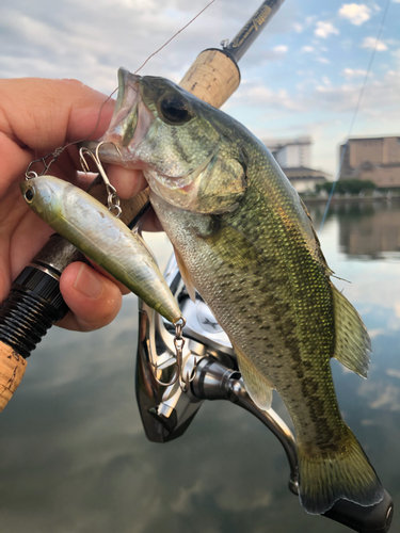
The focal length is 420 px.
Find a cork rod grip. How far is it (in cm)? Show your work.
Location: (212, 77)
Endpoints: (189, 91), (235, 63)
Span in pixels = √((235 − 189)² + (91 − 63)²) = 54 px
True span ≈ 2.5 cm
Depth = focal length × true span / span in pixels = 420 × 2.5 / 54 = 19.4 cm
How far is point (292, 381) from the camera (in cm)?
14.3
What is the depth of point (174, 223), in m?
0.129
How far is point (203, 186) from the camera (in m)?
0.125
